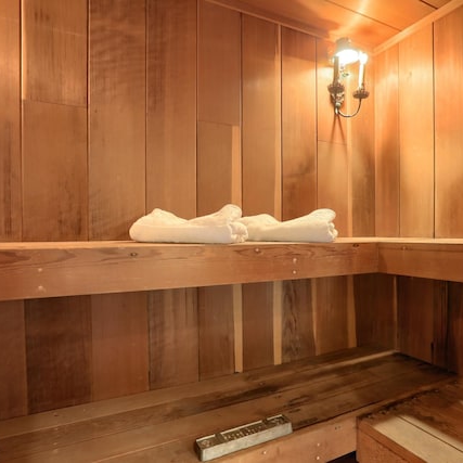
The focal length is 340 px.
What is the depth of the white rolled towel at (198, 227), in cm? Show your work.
Edges: (128, 229), (247, 229)
Real size ~ 29.8 cm
Size in the image = 247 - 128 = 119 px
Distance from the camera = focal length * real size / size in the image = 340 * 29.8 / 119 = 85.1 cm
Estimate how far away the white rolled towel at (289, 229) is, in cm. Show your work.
Edges: (244, 225), (335, 225)
Real size ~ 26.6 cm
Size in the image = 335 - 244 = 91 px
Distance from the camera = focal length * real size / size in the image = 340 * 26.6 / 91 = 99.4 cm
